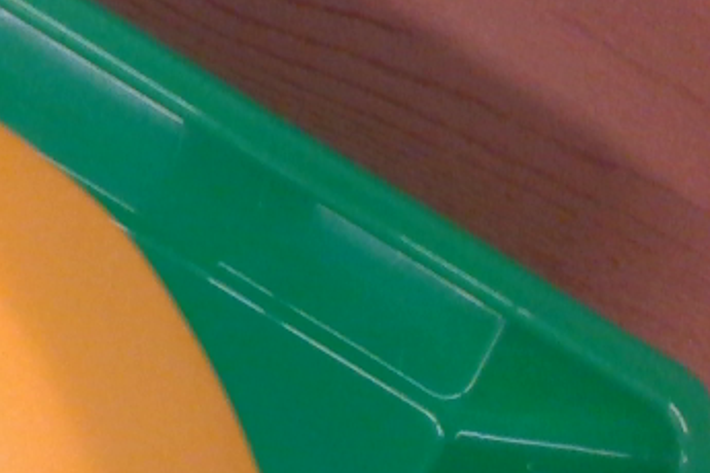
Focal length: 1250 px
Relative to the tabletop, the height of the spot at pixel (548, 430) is seven centimetres.
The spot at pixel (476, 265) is thirteen centimetres above the tabletop.
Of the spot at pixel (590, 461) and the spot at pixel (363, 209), the spot at pixel (590, 461) is lower.
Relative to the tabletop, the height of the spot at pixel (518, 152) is zero centimetres.
